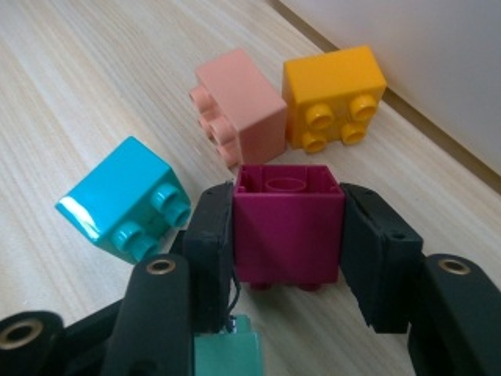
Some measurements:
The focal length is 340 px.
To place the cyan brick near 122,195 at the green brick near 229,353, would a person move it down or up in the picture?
Down.

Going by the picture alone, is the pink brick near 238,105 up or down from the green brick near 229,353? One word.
Up.

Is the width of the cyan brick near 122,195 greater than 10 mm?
Yes.

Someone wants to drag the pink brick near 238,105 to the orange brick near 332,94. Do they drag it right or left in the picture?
Right.

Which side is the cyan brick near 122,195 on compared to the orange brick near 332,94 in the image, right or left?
Left.

